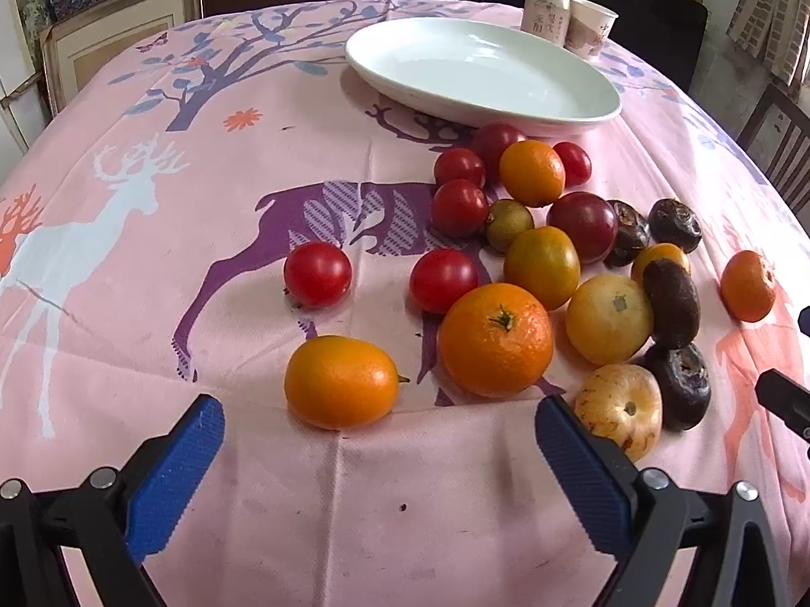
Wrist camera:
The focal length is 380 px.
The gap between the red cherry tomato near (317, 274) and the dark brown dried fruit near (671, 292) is 12.8 cm.
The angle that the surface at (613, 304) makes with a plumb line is 82 degrees.
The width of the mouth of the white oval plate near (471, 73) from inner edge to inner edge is 23.9 cm.
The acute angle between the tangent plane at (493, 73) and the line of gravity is 88 degrees.
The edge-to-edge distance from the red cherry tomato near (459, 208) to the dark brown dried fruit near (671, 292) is 8.0 cm.
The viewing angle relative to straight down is 33 degrees.
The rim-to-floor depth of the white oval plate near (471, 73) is 3.4 cm.
